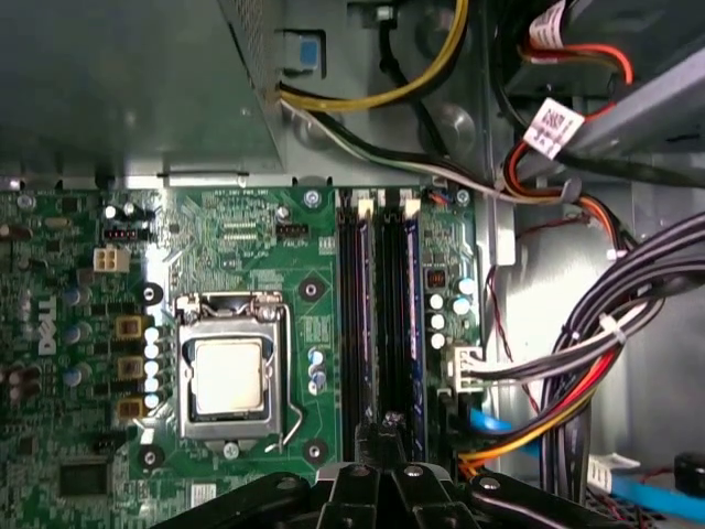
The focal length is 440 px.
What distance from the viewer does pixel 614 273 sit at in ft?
0.533

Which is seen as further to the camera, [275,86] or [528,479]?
[528,479]

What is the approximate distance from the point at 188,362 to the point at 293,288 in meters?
0.058

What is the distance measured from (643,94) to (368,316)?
132mm

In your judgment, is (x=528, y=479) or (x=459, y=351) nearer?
(x=459, y=351)

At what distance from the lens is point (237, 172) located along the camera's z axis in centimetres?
21.4

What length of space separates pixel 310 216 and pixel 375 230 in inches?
1.26

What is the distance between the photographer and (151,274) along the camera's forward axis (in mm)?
203

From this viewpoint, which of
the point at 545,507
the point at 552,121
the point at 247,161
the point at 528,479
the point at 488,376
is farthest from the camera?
the point at 528,479

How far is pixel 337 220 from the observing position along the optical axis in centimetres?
20.7

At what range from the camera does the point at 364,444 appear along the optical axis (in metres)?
0.134

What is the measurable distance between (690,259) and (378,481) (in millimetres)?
128

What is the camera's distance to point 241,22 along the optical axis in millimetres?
108

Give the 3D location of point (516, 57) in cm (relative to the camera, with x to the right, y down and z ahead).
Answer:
(7.3, -9.5, 19.3)

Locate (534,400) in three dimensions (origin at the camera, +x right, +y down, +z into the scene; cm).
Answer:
(8.3, 5.9, 19.6)

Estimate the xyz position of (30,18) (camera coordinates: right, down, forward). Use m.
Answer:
(-0.068, -0.053, 0.091)

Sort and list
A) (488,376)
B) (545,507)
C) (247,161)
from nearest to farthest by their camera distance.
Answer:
(545,507) < (488,376) < (247,161)

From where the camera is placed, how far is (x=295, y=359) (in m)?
0.205

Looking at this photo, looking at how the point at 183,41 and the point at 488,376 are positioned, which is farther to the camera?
the point at 488,376

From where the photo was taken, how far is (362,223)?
0.197 meters

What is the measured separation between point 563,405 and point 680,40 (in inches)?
6.01

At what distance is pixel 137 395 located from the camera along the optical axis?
0.644 ft

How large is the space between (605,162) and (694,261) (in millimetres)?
44
